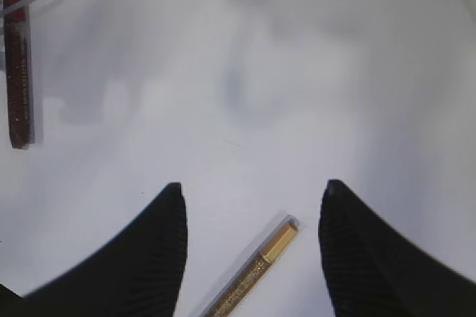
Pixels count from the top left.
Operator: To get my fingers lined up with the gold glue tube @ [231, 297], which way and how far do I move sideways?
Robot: left 14 millimetres
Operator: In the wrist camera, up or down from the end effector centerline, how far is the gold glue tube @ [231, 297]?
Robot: down 187 millimetres
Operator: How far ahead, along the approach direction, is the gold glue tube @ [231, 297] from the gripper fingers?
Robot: approx. 120 millimetres
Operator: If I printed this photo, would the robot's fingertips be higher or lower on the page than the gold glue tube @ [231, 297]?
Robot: higher
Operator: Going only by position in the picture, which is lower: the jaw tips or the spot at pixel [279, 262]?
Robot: the spot at pixel [279, 262]
